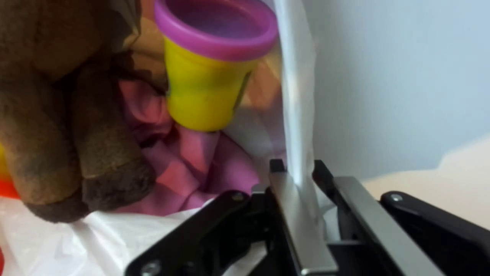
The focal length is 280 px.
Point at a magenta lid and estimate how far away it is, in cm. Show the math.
Pixel: (223, 29)
Opposite edges: (160, 30), (278, 30)
Size in the image = 278 - 160 = 118 px
True size ≈ 4.5 cm
Depth = focal length * true size / size in the image = 280 * 4.5 / 118 = 10.7 cm
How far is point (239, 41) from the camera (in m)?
0.101
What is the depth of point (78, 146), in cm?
12.9
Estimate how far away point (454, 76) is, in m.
0.139
